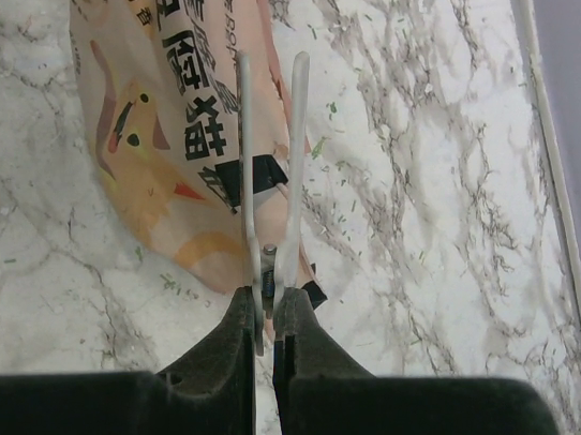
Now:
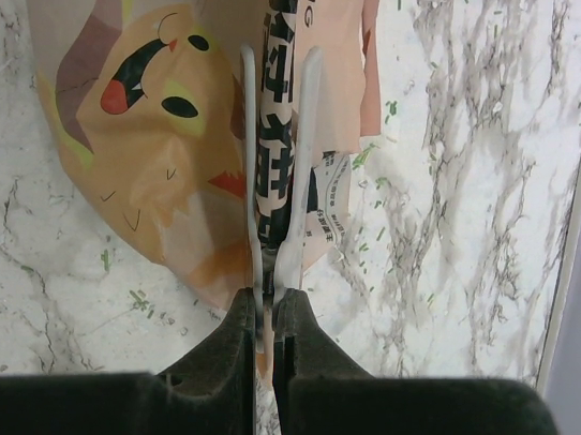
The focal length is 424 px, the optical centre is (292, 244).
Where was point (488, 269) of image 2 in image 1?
[473, 223]
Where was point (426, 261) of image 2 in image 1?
[405, 224]
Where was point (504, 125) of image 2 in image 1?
[441, 101]
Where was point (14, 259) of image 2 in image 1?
[78, 260]
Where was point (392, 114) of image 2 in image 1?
[334, 111]
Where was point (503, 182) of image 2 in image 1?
[458, 146]
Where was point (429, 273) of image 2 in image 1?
[412, 234]
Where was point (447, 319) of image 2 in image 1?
[446, 274]
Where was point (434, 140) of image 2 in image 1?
[378, 124]
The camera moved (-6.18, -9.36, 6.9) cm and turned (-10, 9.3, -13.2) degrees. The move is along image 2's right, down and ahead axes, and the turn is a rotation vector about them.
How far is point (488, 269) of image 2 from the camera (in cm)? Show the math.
Match in image 1: (473, 223)
Lens distortion: small
With the camera's turn undone = (473, 223) rotated by (10, -9.3, 13.2) degrees = (407, 184)
Disparity in y = 184 - 269 = -85 px
Pixels from centre = 184 - 244 = -60 px
Depth = (focal length * move down - pixels from centre * move ahead) / disparity = (424 * (-9.36) - (-60) * 6.9) / (-85) = (-3968.64 - (-414)) / (-85) = -3554.64 / (-85) = 41.8 cm
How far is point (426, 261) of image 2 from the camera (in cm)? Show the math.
Match in image 1: (405, 224)
Lens distortion: small
With the camera's turn undone = (405, 224) rotated by (10, -9.3, 13.2) degrees = (346, 169)
Disparity in y = 169 - 261 = -92 px
Pixels from centre = 169 - 244 = -75 px
Depth = (focal length * move down - pixels from centre * move ahead) / disparity = (424 * (-9.36) - (-75) * 6.9) / (-92) = (-3968.64 - (-517.5)) / (-92) = -3451.14 / (-92) = 37.5 cm
